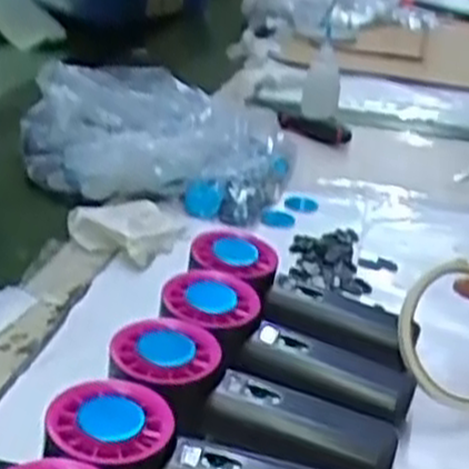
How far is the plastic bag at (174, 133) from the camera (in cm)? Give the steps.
Edge pixels: (21, 118), (292, 164)
Actual size ≈ 24.7 cm
Size in the image = √((292 − 21)² + (164 − 118)²) = 275 px
Focal length ≈ 860 px
Depth = focal length × actual size ÷ size in the image = 860 × 24.7 ÷ 275 = 77.2 cm
